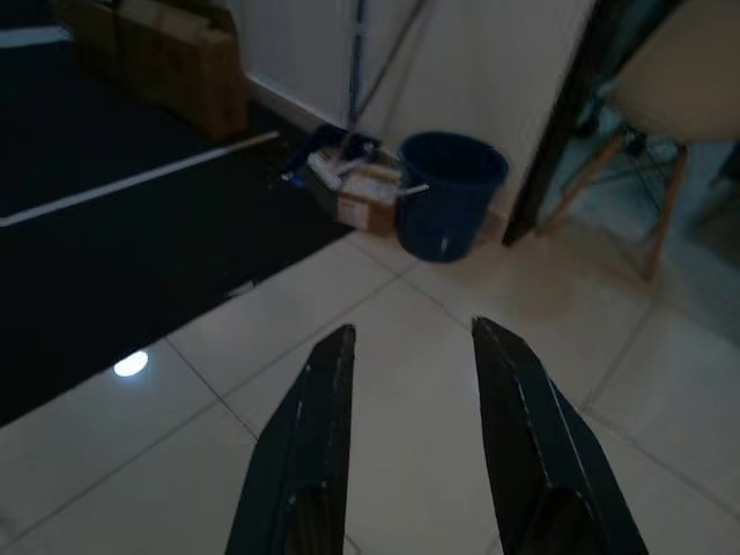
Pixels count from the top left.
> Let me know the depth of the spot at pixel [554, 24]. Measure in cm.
About 103.0 cm
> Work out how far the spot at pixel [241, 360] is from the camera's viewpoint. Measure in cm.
About 97.4 cm
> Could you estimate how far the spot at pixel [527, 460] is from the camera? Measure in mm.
About 73 mm
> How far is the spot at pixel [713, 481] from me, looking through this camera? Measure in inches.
About 35.9 in
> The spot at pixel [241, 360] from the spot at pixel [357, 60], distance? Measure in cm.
About 95.8 cm
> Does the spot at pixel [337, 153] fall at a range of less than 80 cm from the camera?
Nope
